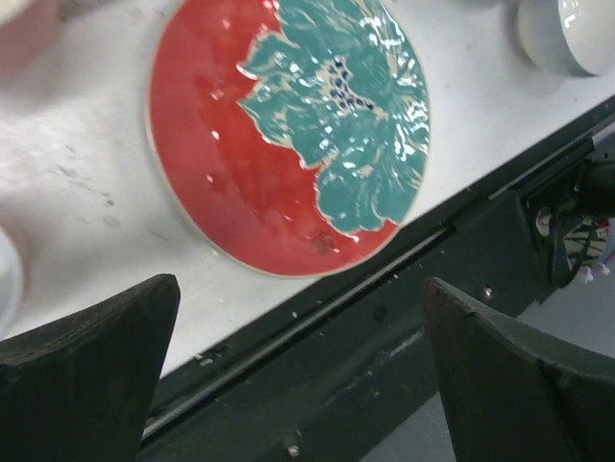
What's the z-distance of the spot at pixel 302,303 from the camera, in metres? 0.330 metres
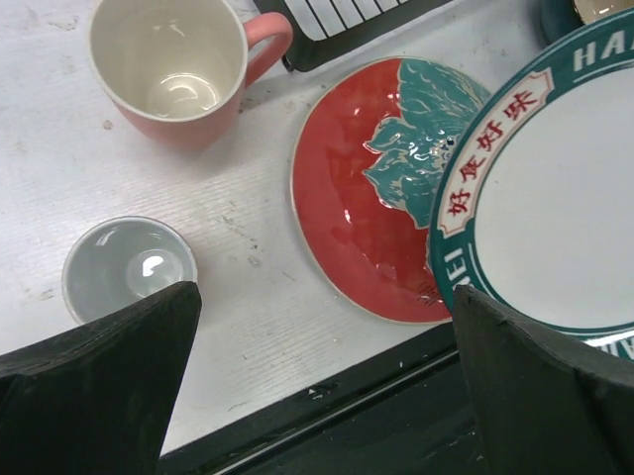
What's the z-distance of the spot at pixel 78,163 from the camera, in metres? 0.314 metres
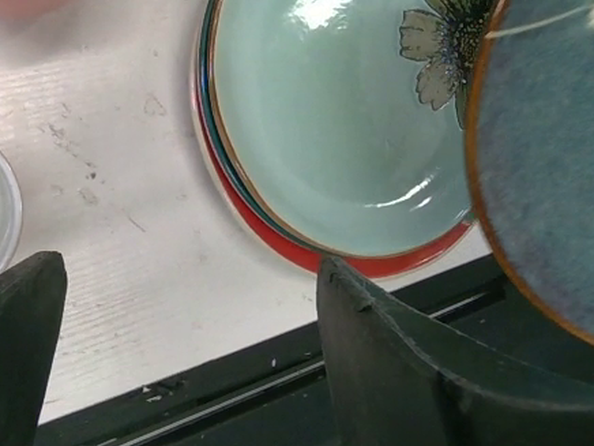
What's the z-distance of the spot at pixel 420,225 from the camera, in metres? 0.344 metres
